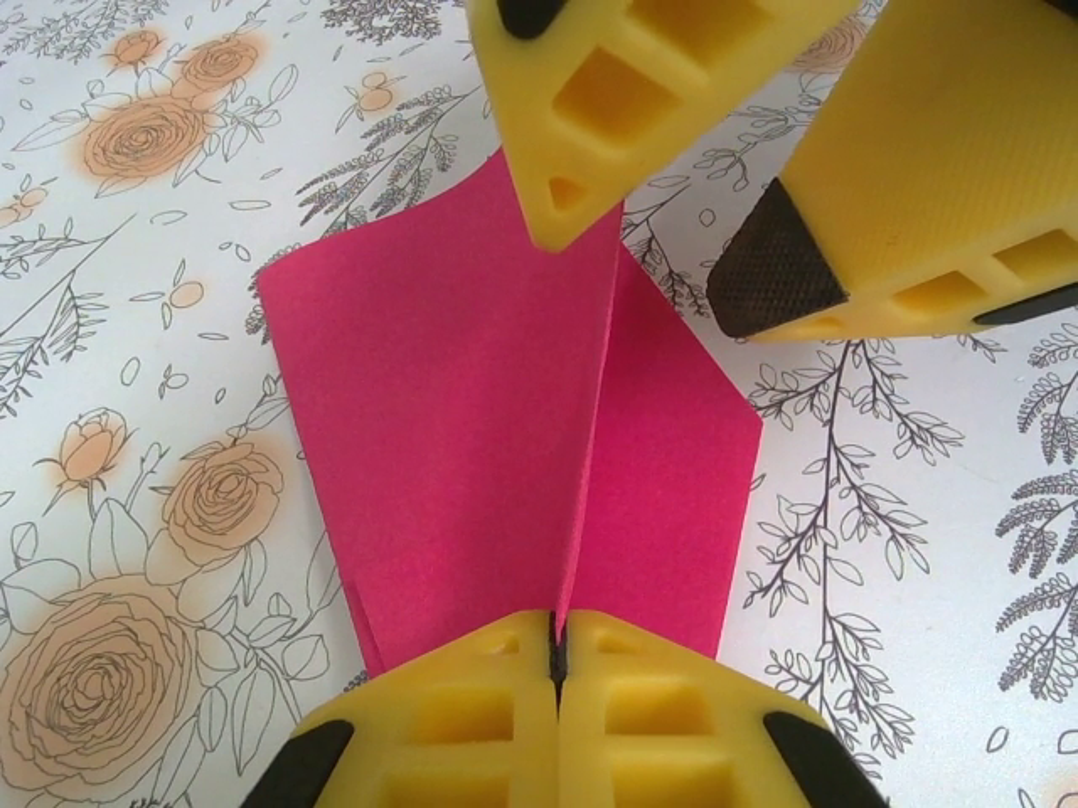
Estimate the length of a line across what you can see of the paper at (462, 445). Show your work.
Actual span ≈ 9.3 cm
Opposite edges: (316, 488), (717, 371)
Span in the image = √((717 − 316)² + (488 − 371)²) = 418 px
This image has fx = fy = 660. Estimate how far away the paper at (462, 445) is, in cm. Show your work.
Depth = focal length × actual span ÷ span in the image = 660 × 9.3 ÷ 418 = 14.7 cm
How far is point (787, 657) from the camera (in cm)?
12.0
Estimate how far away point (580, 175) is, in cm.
7.3
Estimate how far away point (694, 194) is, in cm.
18.1
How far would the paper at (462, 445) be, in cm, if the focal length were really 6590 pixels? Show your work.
Depth = focal length × actual span ÷ span in the image = 6590 × 9.3 ÷ 418 = 146.6 cm
